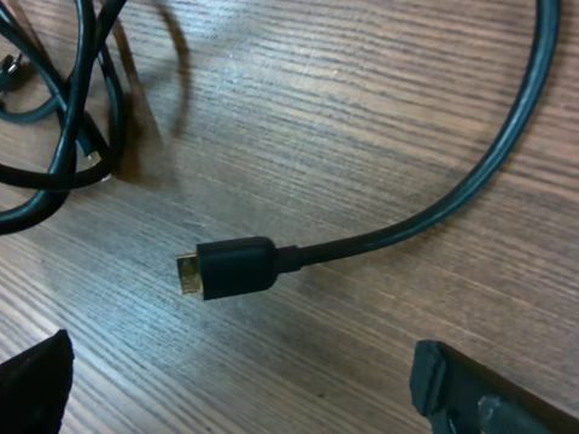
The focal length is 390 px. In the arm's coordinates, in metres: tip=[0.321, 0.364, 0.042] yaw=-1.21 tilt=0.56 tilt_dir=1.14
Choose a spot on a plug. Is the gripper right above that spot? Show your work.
Plug: pixel (234, 267)
Where the gripper would land: (305, 306)
Offset right in the image ≈ -0.012 m
Offset up in the image ≈ 0.019 m
Image right, in the arm's axes = (cos(yaw), sin(yaw)) = (cos(-1.21), sin(-1.21)) = (0.353, -0.936)
Image up, in the arm's axes = (-sin(yaw), cos(yaw)) = (0.936, 0.353)
Move = offset right × image right + offset up × image up = -0.012 × (0.353, -0.936) + 0.019 × (0.936, 0.353) = (0.014, 0.018) m
Goal = tip + move = (0.321, 0.364) + (0.014, 0.018) = (0.335, 0.382) m
Distance to move = √(0.014² + 0.018²) = 0.023 m
Lined up (within 0.02 m)? 0.023 ≥ 0.02, so no
